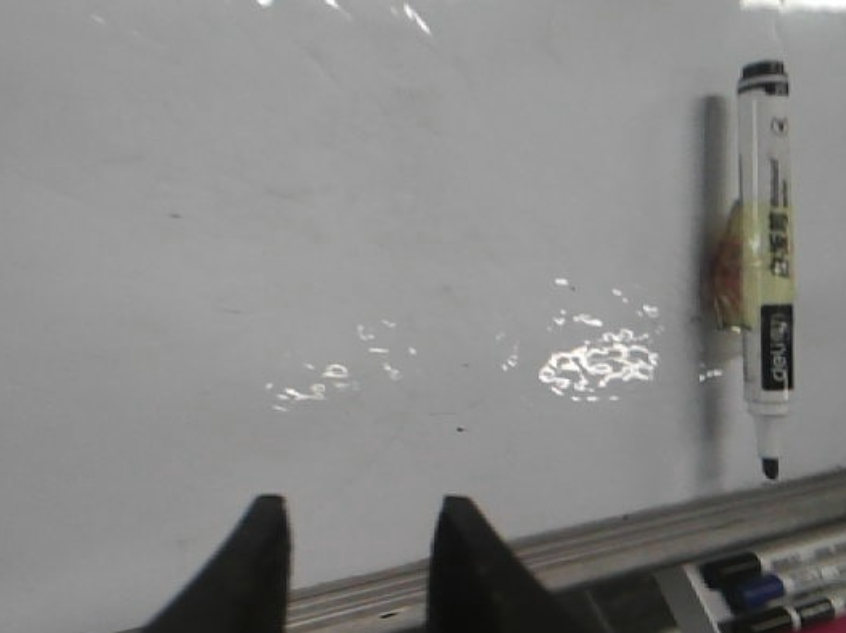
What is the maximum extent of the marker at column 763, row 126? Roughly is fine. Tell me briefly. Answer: 0.14 metres or so.
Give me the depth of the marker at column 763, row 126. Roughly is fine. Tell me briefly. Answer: Close to 0.26 metres.
